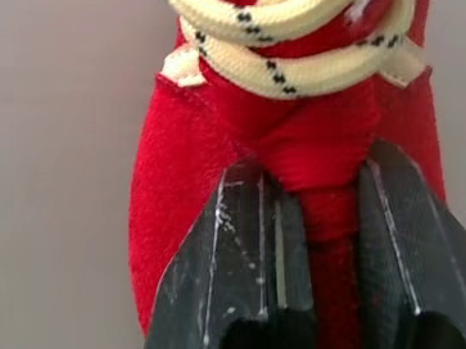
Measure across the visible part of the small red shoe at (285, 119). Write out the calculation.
Physical size ≈ 5.5 cm
Opposite edges: (149, 110), (435, 129)
Apparent size = √((435 - 149)² + (129 - 110)²) = 287 px
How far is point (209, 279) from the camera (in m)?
0.062
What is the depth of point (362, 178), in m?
0.074
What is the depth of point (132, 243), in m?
0.101
